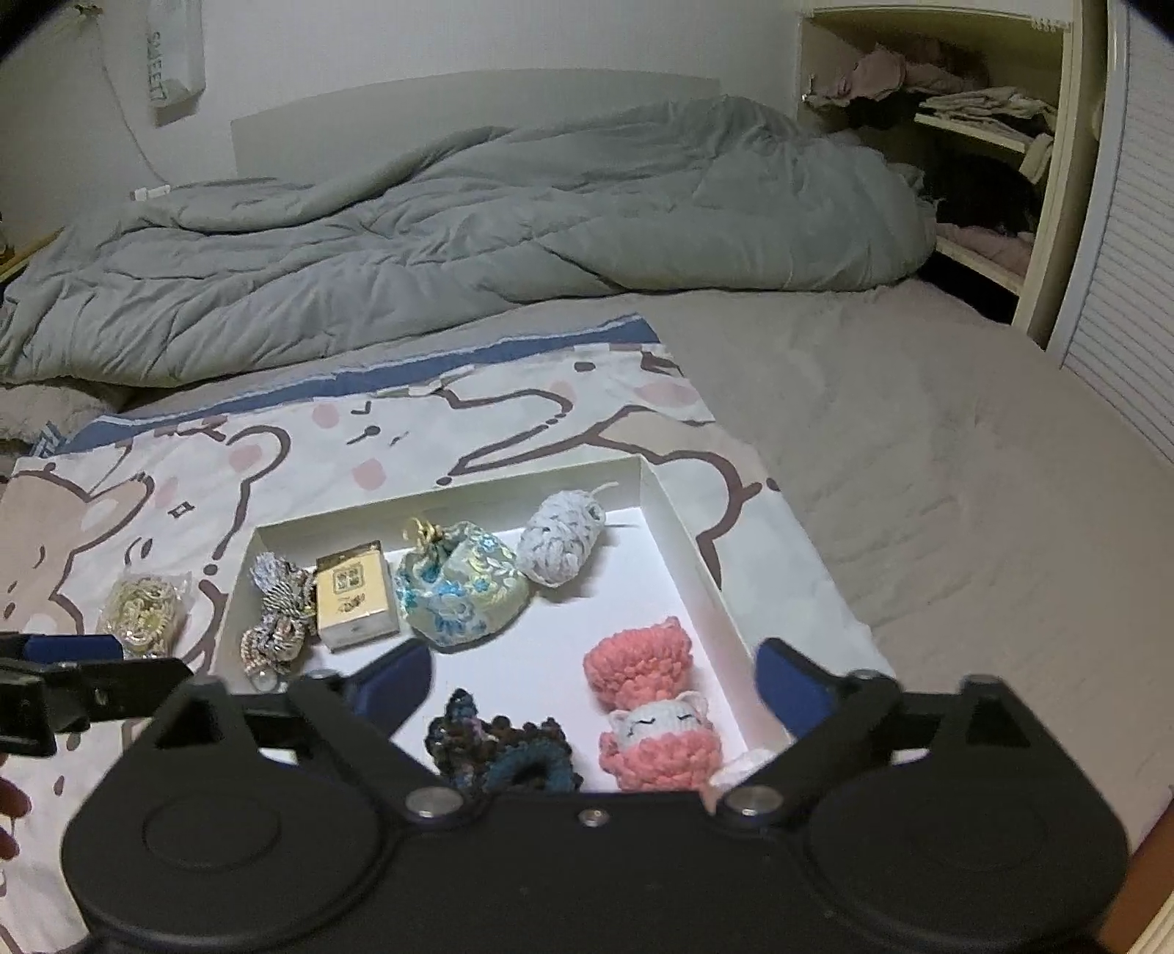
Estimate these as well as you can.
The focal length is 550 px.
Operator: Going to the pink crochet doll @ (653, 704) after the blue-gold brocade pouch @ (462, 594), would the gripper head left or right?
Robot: right
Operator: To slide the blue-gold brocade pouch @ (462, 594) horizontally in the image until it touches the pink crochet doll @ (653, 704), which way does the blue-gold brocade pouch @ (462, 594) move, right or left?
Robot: right
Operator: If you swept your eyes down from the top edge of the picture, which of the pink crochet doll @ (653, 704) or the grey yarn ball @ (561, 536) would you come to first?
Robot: the grey yarn ball
